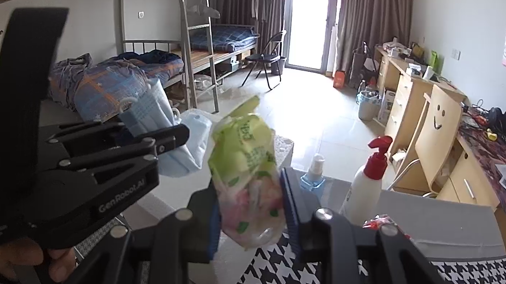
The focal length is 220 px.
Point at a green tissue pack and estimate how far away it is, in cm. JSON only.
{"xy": [249, 170], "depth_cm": 10.1}
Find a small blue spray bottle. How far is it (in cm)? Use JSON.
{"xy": [313, 177], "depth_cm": 30.9}
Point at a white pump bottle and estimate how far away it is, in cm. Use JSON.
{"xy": [365, 188], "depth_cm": 23.7}
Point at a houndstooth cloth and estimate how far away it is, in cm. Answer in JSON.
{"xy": [292, 280], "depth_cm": 24.4}
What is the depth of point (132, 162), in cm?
10.9
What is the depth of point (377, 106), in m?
2.211
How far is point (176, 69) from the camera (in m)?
1.811
